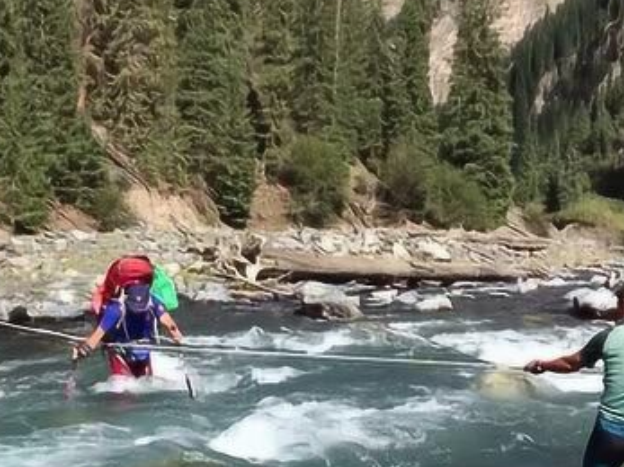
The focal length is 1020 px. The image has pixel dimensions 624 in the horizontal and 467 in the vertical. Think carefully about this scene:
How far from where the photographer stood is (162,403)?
12801mm

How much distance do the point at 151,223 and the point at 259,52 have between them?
20846 mm

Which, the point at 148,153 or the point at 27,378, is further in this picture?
the point at 148,153

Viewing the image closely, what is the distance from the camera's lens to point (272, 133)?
5558 centimetres

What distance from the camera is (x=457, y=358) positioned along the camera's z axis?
17111 mm

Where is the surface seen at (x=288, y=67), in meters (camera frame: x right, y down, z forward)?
(-1.33, -9.44, 58.03)

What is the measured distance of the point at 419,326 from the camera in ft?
68.8

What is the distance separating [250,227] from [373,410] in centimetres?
3674

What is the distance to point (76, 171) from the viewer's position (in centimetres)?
3530

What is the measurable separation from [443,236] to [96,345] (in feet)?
121

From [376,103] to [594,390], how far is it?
164ft

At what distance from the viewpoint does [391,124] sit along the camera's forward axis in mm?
63156

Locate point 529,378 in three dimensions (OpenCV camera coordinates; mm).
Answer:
(3117, 2081, 14948)

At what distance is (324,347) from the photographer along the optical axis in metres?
17.8

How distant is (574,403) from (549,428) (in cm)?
147

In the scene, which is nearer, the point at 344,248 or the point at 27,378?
the point at 27,378

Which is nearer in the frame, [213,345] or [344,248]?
[213,345]

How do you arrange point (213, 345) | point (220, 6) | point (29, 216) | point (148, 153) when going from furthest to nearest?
point (220, 6) → point (148, 153) → point (29, 216) → point (213, 345)

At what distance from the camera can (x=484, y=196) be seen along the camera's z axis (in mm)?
61284

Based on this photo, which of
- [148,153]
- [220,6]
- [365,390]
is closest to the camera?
[365,390]

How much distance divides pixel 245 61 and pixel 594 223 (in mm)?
32578

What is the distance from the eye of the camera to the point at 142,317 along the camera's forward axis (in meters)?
12.5

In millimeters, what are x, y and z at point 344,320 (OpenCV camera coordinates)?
(670, 1820, 21416)
